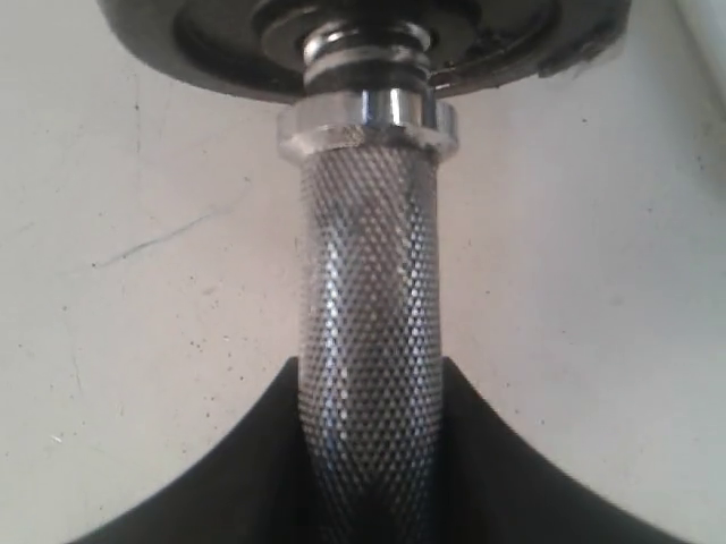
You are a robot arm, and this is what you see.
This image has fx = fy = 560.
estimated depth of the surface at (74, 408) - 17.6 cm
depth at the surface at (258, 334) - 17.0 cm
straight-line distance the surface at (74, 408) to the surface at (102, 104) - 9.4 cm
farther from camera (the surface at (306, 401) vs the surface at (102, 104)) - The surface at (102, 104)
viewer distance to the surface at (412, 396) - 8.3 cm
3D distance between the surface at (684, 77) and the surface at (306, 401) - 13.9 cm
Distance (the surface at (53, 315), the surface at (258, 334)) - 6.4 cm
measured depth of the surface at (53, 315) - 17.5 cm
